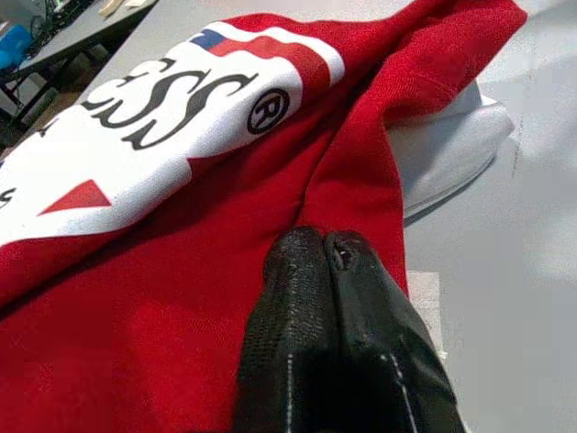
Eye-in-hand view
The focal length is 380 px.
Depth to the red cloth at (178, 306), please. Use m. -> 0.100 metres or so.
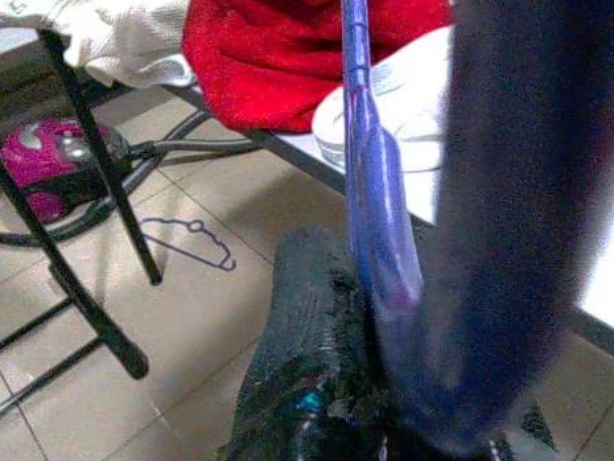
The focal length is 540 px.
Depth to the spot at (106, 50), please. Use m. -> 0.409 metres or so.
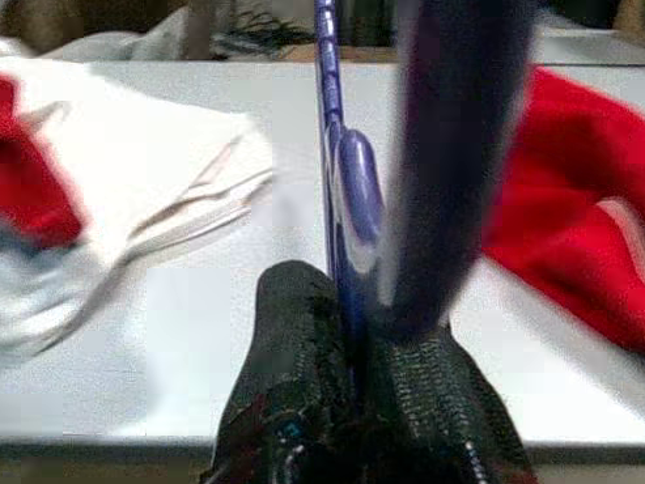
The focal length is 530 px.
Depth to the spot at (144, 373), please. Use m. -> 0.251 metres or so.
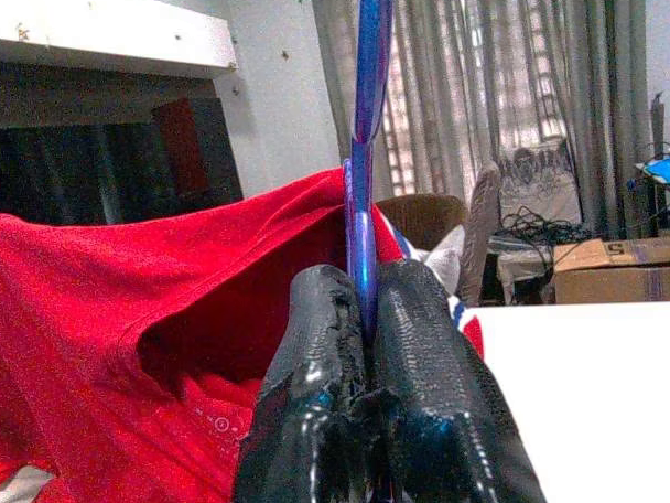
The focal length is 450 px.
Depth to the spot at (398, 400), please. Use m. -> 0.061 metres or so.
